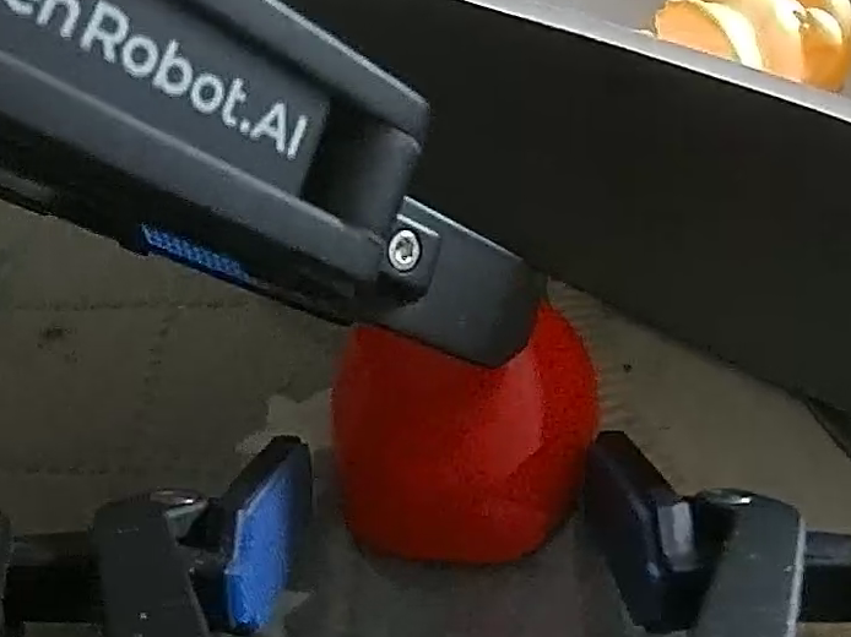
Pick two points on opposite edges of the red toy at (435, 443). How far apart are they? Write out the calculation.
Real size ≈ 4.4 cm
Edges: (336, 457), (596, 423)
Apparent size = √((596 - 336)² + (457 - 423)²) = 262 px
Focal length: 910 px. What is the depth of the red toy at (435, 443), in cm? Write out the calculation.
Depth = focal length × real size / apparent size = 910 × 4.4 / 262 = 15.3 cm
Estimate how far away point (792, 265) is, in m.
0.17
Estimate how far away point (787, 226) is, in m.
0.17
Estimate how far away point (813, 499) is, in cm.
16.5
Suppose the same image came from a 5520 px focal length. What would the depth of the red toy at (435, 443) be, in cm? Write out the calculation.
Depth = focal length × real size / apparent size = 5520 × 4.4 / 262 = 92.7 cm
